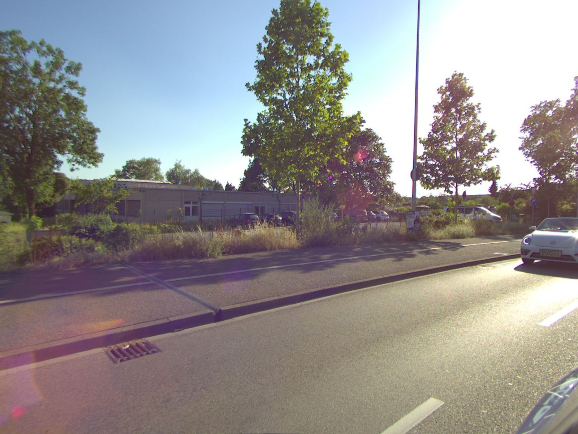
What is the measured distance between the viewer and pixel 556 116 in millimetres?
43066

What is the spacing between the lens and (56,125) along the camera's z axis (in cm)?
2838

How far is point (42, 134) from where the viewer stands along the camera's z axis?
27.0 metres

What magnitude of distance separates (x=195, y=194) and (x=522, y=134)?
42964 millimetres

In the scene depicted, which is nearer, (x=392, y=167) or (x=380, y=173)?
(x=380, y=173)

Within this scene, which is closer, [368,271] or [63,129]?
[368,271]

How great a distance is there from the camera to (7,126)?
96.5ft

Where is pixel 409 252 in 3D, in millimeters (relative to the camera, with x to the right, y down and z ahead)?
(3806, 1084, 11599)

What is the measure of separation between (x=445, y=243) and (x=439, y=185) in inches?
289

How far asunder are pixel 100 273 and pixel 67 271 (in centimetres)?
67

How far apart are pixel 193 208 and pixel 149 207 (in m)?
6.61

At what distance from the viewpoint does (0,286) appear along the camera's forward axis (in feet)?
18.1

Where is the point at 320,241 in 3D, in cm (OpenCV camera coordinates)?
(109, 83, 1272)

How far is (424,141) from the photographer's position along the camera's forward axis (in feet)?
71.8

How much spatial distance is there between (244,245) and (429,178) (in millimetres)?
14299

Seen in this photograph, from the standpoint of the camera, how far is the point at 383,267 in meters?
8.78

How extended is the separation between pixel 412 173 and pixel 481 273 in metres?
8.65

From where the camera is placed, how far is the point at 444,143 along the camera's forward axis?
21.4 m

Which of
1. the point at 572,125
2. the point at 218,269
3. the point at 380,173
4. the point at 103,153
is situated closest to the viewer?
the point at 218,269

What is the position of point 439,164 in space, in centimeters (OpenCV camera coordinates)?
(839, -280, 2042)

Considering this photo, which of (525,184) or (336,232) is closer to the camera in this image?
(336,232)

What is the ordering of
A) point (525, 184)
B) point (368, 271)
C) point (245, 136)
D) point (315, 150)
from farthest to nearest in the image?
point (525, 184), point (315, 150), point (245, 136), point (368, 271)

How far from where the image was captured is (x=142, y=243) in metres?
8.89
